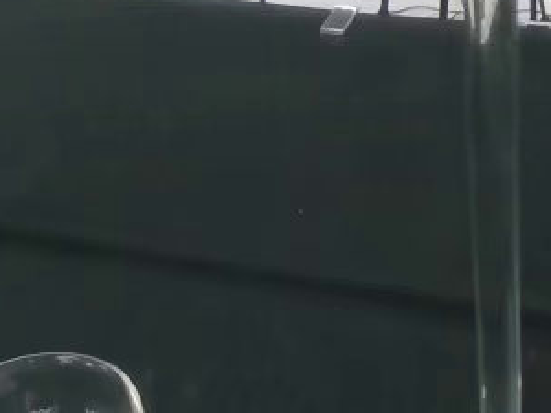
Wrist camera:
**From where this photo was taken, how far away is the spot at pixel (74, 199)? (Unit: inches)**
25.6 in

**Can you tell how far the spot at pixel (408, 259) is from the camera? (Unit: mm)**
590 mm

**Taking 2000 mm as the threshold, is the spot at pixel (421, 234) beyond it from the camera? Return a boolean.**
False

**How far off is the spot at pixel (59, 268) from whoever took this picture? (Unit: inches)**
23.4 in

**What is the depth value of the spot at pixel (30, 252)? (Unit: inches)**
23.9 in

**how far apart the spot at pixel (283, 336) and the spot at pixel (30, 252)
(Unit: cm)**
15.6 cm

